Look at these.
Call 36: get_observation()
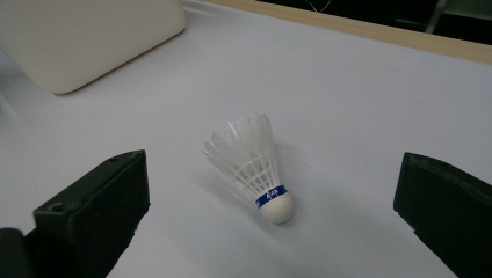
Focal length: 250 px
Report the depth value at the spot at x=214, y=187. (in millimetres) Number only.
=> 217
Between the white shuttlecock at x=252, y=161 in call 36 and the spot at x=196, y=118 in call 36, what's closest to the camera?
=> white shuttlecock at x=252, y=161 in call 36
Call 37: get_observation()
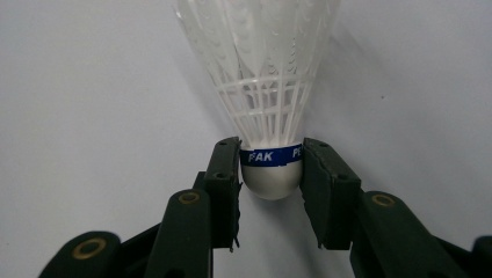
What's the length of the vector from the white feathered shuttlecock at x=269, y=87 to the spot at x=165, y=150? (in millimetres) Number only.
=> 74
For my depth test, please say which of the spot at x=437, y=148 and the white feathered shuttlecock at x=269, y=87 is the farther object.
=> spot at x=437, y=148
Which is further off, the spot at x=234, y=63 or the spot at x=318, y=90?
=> spot at x=318, y=90
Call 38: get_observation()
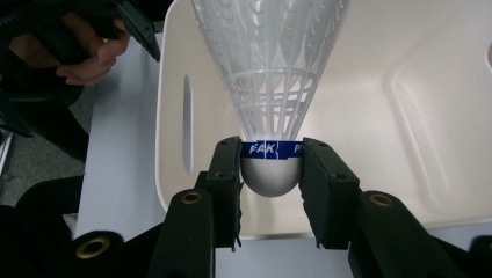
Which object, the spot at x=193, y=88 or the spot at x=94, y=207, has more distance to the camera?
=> spot at x=94, y=207
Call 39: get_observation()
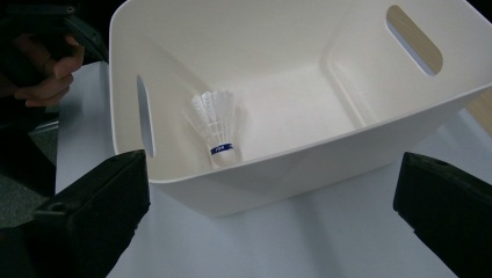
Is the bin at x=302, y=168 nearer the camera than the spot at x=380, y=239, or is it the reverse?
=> bin at x=302, y=168
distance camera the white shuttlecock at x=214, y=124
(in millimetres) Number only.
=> 297
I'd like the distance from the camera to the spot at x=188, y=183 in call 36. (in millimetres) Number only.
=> 223
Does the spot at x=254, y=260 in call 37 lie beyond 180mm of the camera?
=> Nope
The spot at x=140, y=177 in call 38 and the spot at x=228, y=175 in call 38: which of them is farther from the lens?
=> spot at x=140, y=177 in call 38
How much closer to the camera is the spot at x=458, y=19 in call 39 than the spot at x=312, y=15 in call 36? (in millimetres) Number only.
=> 249
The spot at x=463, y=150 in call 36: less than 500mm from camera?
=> Yep
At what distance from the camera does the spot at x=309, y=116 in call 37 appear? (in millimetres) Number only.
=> 117
